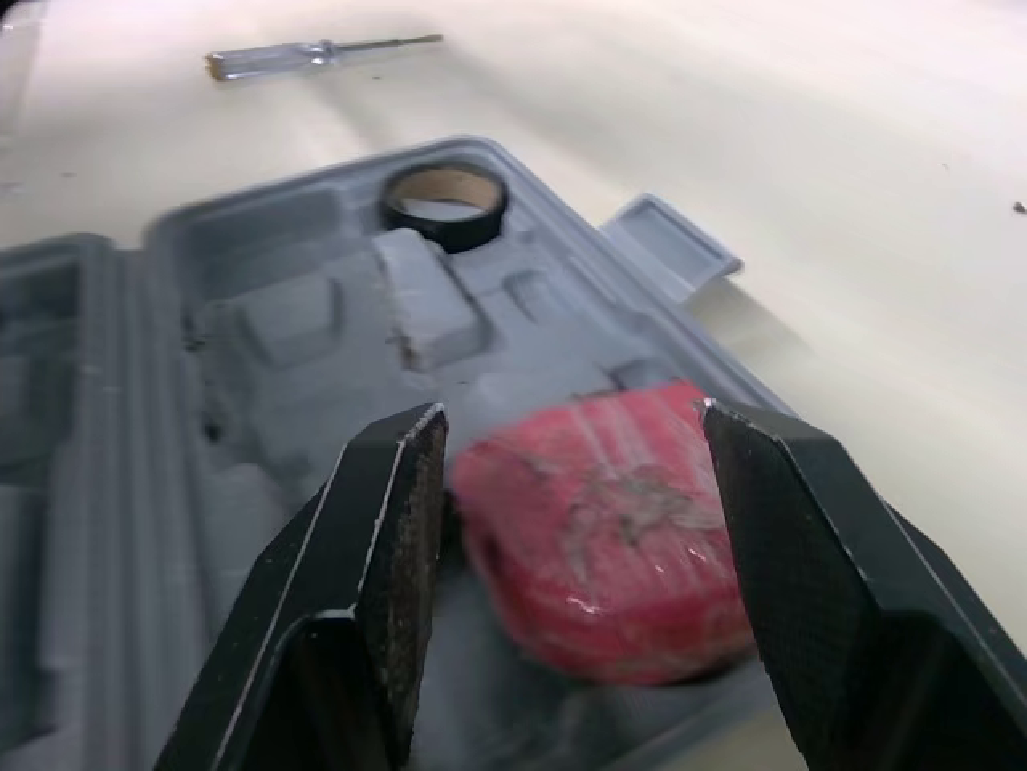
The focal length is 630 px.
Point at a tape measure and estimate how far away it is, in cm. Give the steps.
Location: (602, 532)
Edges: (570, 404), (626, 683)
Apparent size = √((626 - 570)² + (683 - 404)²) = 285 px
Physical size ≈ 5.2 cm
Depth = focal length · physical size / apparent size = 630 · 5.2 / 285 = 11.5 cm
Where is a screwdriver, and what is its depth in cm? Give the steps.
Location: (323, 53)
Edges: (207, 68), (442, 41)
Apparent size = √((442 - 207)² + (68 - 41)²) = 237 px
Physical size ≈ 12.7 cm
Depth = focal length · physical size / apparent size = 630 · 12.7 / 237 = 33.8 cm
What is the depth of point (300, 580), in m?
0.06
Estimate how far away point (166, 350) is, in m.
0.16
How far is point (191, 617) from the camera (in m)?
0.10
